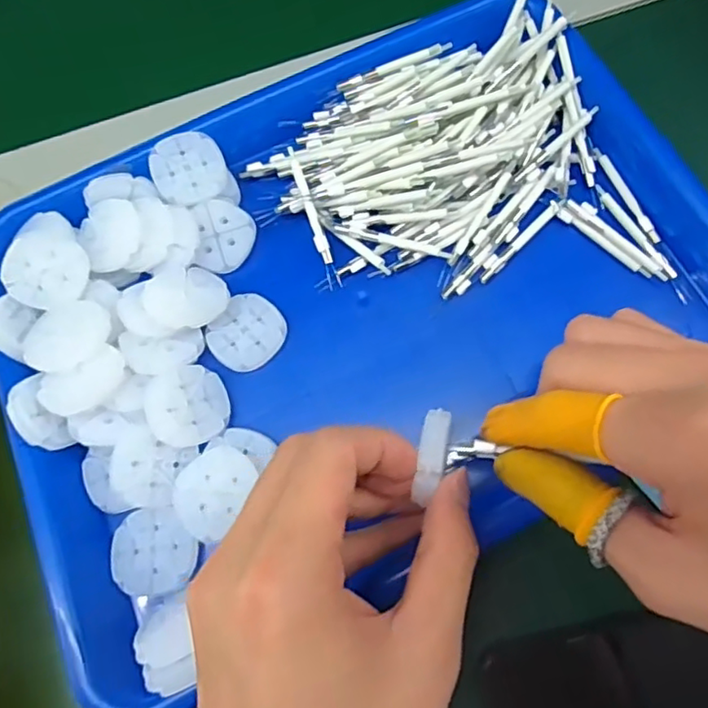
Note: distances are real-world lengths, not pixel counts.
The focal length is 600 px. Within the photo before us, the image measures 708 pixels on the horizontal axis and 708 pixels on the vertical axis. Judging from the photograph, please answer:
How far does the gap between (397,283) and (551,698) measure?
0.306 m

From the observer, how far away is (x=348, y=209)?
295mm

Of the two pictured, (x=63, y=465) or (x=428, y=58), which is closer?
(x=63, y=465)

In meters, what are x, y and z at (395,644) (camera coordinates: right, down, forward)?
(0.013, 0.084, 0.187)

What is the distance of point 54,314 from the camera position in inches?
11.40

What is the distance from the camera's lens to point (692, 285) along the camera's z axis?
0.278 meters

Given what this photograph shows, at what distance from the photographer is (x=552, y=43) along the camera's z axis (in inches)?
11.67

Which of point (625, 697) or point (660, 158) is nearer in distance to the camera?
point (660, 158)

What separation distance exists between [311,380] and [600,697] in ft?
1.012

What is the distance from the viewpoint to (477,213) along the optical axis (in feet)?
0.949

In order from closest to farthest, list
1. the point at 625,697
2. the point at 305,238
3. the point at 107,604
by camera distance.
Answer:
the point at 107,604, the point at 305,238, the point at 625,697

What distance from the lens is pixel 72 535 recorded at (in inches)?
10.67

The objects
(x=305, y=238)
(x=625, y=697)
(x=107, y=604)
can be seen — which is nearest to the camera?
(x=107, y=604)

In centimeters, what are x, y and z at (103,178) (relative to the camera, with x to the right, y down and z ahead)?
(-12.0, -8.6, 29.4)

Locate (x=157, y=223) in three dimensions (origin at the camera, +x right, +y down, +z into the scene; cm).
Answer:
(-9.3, -6.4, 29.2)

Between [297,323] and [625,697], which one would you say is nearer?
[297,323]

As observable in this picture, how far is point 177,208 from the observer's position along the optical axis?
296 mm

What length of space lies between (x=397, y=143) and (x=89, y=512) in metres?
0.217

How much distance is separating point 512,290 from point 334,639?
0.178m

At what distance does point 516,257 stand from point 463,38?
0.428 feet

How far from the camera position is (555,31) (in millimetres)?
290

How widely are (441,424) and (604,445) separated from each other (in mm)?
67

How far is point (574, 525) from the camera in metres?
0.199
